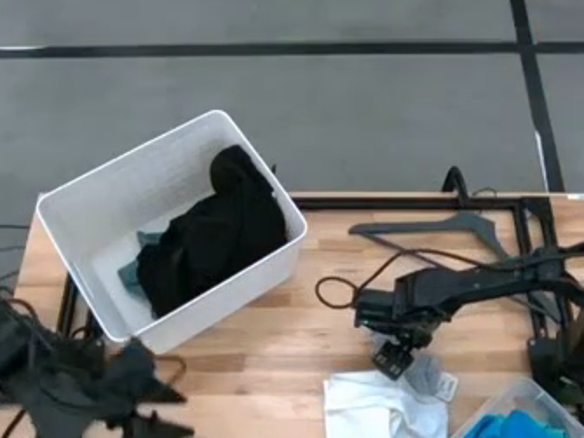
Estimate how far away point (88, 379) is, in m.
0.665
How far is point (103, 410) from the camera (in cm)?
66.8
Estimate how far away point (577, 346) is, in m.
0.873
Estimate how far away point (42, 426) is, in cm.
56.6
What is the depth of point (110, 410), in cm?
67.2
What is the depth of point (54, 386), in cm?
57.5
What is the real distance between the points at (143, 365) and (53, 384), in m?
0.107
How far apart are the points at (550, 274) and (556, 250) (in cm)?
3.6
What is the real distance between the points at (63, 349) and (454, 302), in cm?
62.3
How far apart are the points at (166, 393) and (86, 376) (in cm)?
12.5
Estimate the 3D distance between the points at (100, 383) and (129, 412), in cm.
5.4
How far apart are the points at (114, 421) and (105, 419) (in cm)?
1.1
